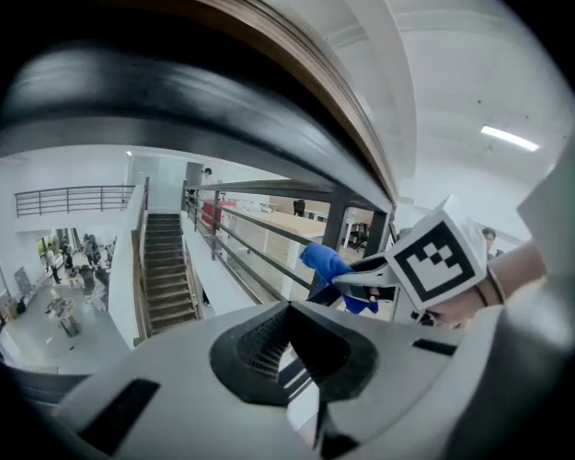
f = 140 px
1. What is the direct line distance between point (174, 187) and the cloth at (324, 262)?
Around 7.81 metres
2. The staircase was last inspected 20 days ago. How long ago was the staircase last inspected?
20 days ago
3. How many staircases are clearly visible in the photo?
There is one staircase clearly visible.
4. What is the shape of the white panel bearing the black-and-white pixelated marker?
Square
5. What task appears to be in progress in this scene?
Wiping a railing with a cloth
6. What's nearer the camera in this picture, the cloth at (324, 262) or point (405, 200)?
The cloth at (324, 262)
